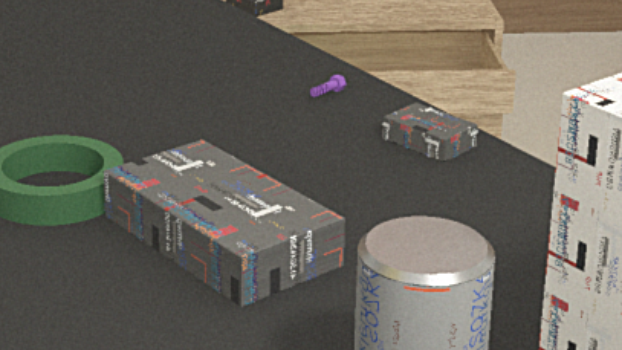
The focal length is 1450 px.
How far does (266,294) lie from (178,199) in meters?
0.097

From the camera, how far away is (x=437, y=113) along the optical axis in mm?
1181

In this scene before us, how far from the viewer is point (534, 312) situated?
94.5 centimetres

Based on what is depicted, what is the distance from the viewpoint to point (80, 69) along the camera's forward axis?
1.308 meters

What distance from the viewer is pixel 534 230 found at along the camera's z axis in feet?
3.436

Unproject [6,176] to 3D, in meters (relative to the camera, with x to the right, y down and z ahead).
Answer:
(-0.229, 0.001, 1.086)

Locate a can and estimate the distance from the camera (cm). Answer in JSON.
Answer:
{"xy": [422, 330], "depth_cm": 77.4}

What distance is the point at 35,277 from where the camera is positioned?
97.0cm

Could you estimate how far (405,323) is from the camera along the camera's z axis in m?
0.774

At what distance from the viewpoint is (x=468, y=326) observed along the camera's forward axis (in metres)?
0.781

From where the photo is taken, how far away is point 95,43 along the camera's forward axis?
4.490 ft

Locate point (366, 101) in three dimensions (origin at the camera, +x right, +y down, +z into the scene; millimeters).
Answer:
(47, -63, 1254)
